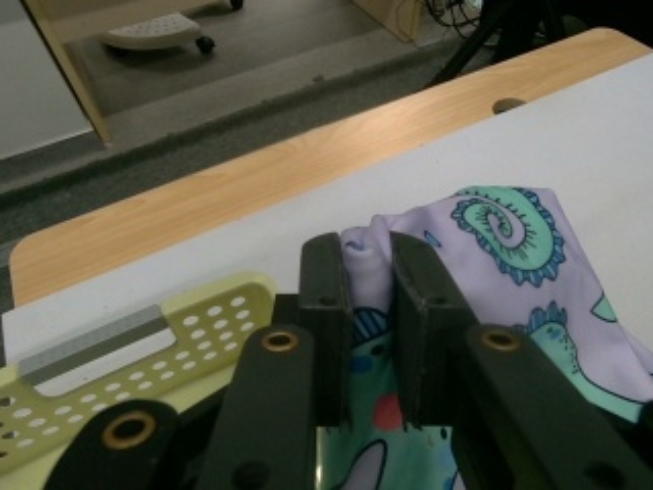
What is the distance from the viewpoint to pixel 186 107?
4.766 ft

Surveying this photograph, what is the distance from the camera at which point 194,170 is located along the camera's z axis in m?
1.293

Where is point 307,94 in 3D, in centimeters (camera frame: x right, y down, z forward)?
(-6.6, -50.8, 149.9)

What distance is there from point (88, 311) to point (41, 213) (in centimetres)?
105.2

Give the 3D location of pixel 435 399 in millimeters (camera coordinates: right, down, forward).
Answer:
(19, 27, 79)

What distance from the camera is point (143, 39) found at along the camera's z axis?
1.533 metres

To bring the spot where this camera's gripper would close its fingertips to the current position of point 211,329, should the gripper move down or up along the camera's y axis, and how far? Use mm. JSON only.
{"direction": "down", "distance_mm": 46}

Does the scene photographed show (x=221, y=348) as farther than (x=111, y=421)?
Yes

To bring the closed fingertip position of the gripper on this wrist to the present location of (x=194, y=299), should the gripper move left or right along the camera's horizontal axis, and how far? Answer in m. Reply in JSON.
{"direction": "left", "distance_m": 0.084}

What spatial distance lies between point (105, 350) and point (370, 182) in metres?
0.270

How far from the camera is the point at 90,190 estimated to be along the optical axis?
1.251 meters

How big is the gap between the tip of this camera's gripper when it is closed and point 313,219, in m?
0.285

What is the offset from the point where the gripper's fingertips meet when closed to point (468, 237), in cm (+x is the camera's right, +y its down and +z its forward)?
(3.3, -1.0, 1.4)

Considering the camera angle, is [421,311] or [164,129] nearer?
[421,311]

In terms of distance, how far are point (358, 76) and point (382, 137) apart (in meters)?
1.168

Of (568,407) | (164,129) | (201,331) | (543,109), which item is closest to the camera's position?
(568,407)

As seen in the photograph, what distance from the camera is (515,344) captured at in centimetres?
7.0

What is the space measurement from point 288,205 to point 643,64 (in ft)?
1.531

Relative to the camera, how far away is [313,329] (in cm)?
7.9

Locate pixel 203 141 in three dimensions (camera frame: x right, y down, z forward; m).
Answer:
(-0.384, -0.320, 1.369)

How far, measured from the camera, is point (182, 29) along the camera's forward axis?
1.555 m

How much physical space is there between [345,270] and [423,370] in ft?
0.090

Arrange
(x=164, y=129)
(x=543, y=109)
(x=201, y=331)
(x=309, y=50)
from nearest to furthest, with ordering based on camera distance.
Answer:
(x=201, y=331)
(x=543, y=109)
(x=164, y=129)
(x=309, y=50)

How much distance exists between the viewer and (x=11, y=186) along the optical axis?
1204 mm

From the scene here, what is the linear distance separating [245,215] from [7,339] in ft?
0.708

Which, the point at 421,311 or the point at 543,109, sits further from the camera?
the point at 543,109

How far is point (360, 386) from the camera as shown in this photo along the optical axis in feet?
0.305
